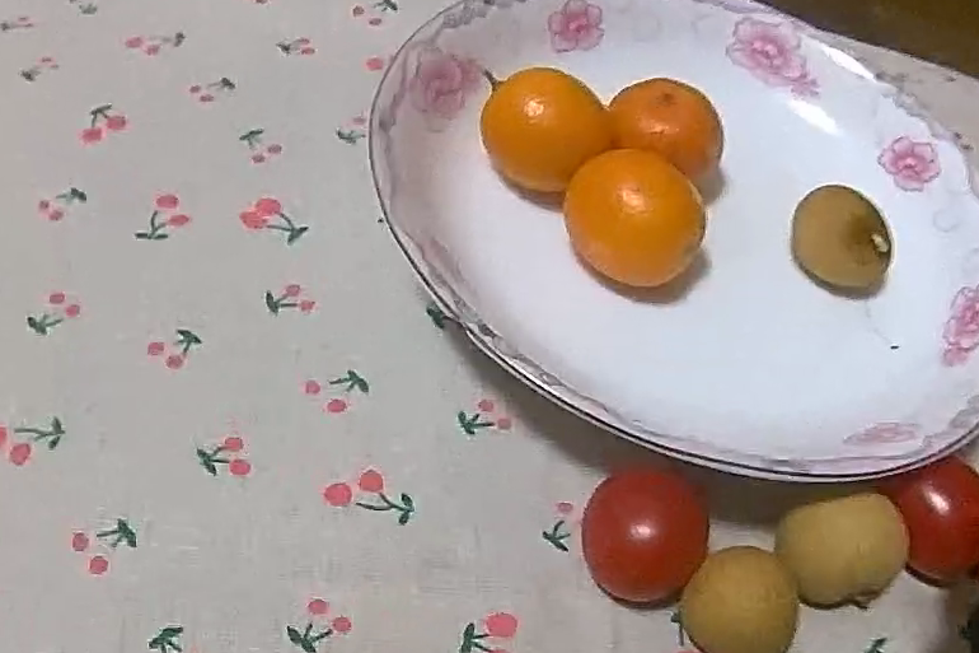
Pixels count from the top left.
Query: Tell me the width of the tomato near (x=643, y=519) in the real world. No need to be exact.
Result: roughly 0.03 m
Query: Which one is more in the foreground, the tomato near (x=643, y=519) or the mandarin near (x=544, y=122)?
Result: the tomato
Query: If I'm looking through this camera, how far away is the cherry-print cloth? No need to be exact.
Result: roughly 0.21 m
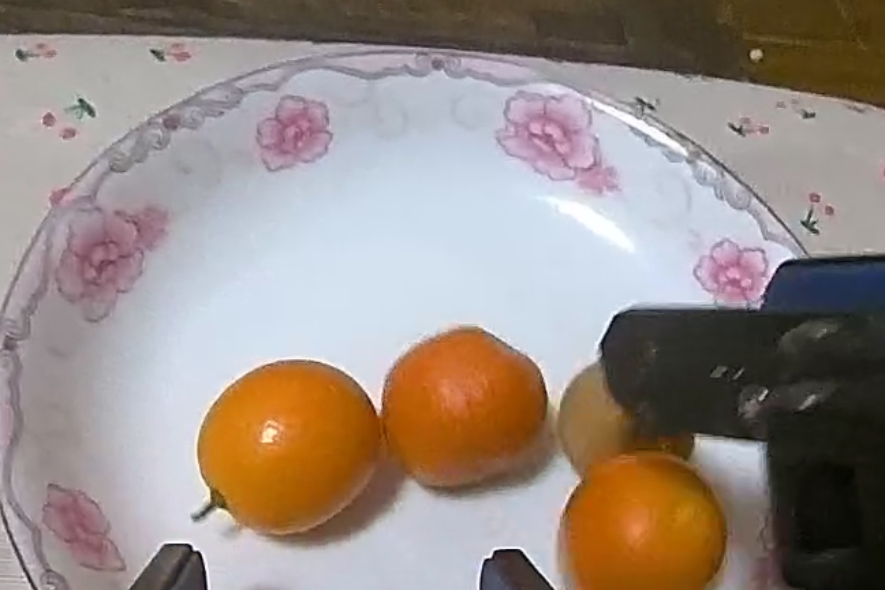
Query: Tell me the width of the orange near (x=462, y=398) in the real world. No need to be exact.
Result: roughly 0.03 m
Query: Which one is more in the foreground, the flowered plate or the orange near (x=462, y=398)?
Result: the orange
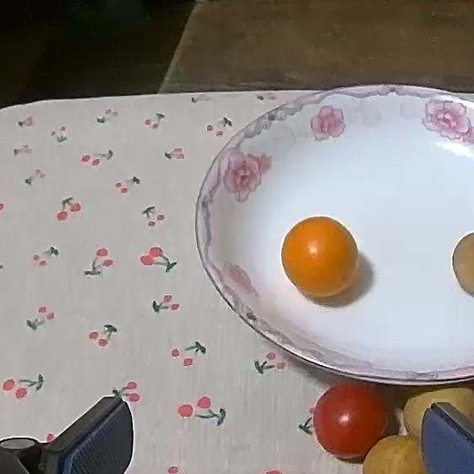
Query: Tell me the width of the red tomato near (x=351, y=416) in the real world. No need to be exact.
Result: roughly 0.03 m
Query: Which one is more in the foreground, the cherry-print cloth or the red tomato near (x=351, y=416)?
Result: the red tomato
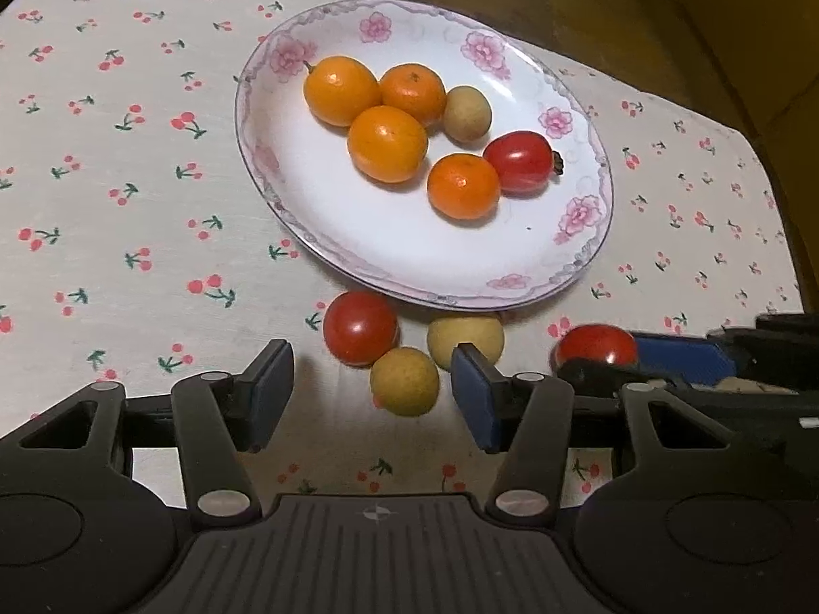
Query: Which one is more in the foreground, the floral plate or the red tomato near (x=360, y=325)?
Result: the red tomato
